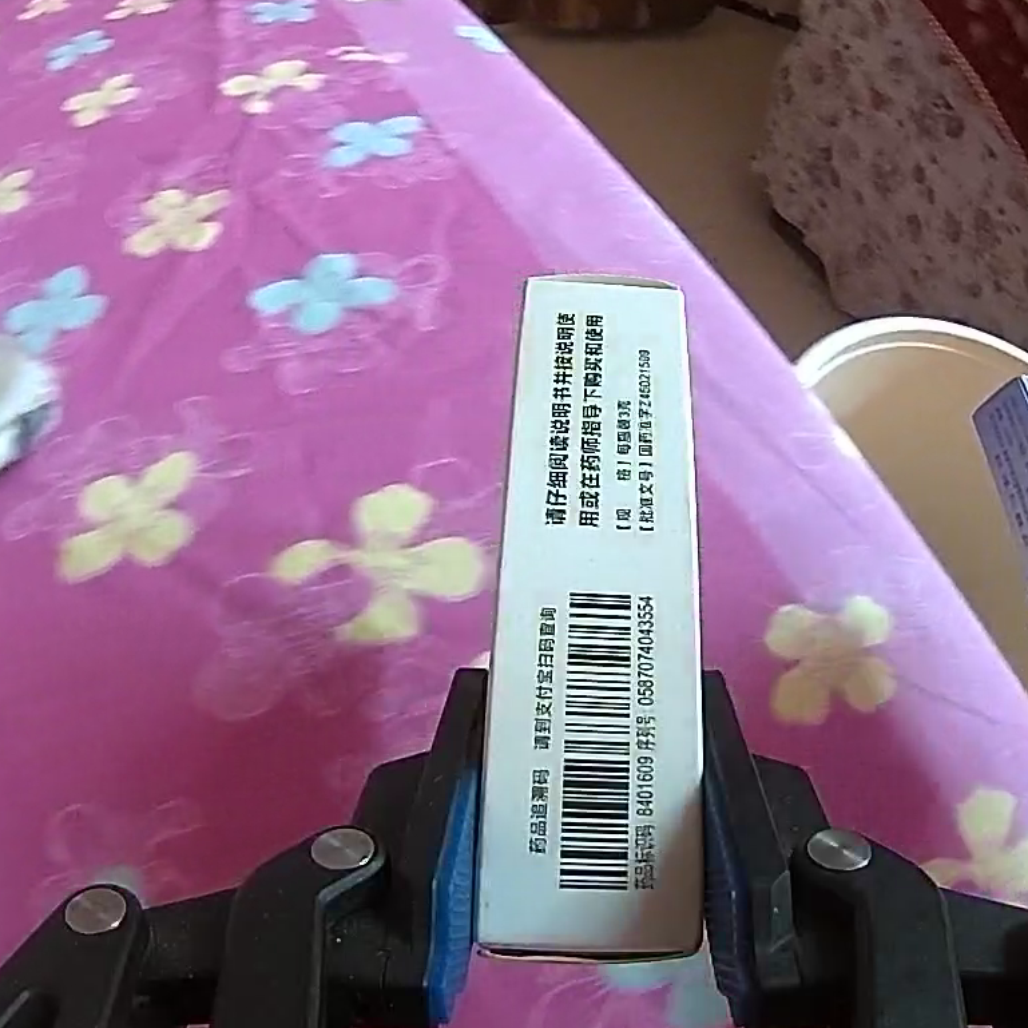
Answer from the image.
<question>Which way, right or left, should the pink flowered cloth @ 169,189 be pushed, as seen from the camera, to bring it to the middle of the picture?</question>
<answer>right</answer>
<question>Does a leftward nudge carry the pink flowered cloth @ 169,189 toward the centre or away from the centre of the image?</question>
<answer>away from the centre</answer>
